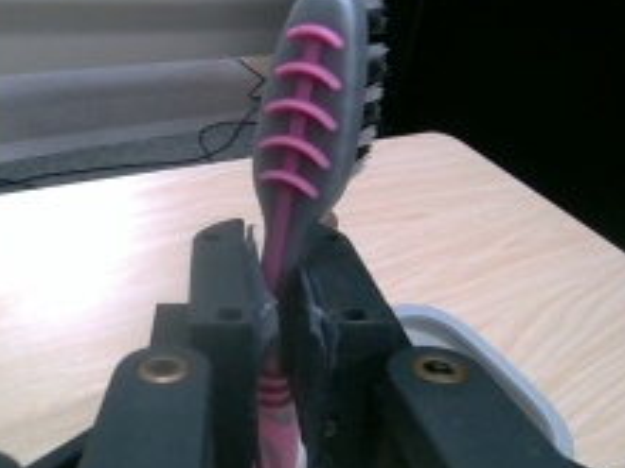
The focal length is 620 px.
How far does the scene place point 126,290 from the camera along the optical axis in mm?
364

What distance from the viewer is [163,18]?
1.54 meters

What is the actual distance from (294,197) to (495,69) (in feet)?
4.07

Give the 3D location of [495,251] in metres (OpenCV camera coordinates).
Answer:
(0.140, 0.013, 0.514)

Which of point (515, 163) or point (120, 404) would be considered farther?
point (515, 163)

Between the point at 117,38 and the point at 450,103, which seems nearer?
the point at 450,103

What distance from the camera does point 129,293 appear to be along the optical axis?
0.36 m

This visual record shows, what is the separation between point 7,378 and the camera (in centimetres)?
29.1

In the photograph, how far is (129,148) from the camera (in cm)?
172.5

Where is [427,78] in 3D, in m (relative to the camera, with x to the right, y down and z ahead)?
(0.235, -0.330, 1.357)

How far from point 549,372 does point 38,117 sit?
61.78 inches

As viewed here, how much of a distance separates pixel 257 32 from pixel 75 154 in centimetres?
62.3

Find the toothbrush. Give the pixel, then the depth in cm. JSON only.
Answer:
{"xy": [302, 106], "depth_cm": 8.6}

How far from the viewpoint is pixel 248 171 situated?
1.663 feet

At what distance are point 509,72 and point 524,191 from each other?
687 millimetres

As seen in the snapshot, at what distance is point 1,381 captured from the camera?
0.29 meters

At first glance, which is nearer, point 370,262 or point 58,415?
point 58,415

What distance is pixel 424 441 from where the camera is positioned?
0.06 m
